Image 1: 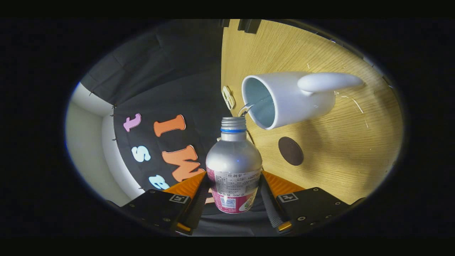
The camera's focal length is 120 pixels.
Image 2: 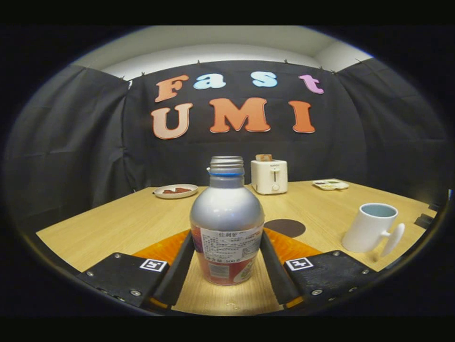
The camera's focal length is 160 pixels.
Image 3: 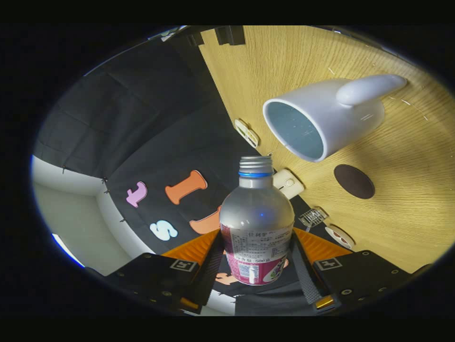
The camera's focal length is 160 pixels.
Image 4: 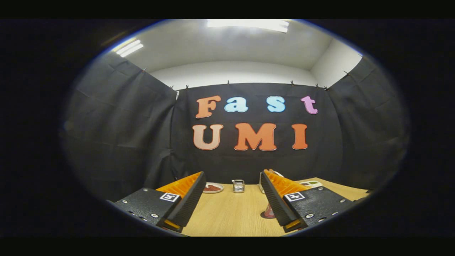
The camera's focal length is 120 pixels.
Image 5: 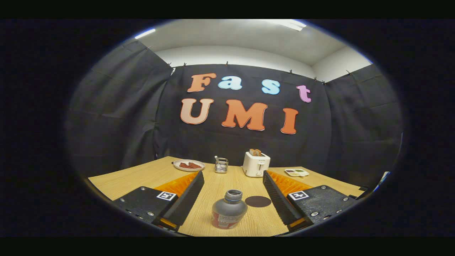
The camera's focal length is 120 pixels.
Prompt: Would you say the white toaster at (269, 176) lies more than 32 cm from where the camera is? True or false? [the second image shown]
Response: true

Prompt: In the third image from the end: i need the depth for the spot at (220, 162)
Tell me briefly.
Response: Looks like 105.1 cm.

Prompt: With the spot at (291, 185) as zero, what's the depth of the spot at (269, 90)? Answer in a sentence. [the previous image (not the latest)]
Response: The spot at (269, 90) is farther by 104.8 cm.

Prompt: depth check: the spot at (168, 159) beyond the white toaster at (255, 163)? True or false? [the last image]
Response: true

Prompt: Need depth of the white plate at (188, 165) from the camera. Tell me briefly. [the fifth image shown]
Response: Somewhere near 76.5 cm.

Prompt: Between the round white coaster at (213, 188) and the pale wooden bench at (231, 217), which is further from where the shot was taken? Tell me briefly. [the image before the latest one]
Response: The round white coaster.

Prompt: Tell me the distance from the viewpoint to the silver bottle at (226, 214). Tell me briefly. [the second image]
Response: About 10.8 cm.

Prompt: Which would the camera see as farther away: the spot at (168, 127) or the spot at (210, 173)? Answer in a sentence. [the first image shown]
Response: It would be the spot at (168, 127).

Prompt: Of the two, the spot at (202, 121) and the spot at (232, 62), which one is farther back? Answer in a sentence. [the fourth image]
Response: The spot at (232, 62) is more distant.

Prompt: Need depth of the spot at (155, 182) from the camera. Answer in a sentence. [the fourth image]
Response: It's 85.1 cm away.

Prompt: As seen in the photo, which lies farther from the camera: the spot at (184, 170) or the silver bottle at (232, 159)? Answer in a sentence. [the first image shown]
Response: The farther one is the spot at (184, 170).

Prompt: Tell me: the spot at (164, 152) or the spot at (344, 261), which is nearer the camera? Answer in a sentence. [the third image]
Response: The spot at (344, 261) is closer.

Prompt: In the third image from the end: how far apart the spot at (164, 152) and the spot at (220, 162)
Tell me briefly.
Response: Roughly 43.7 cm.

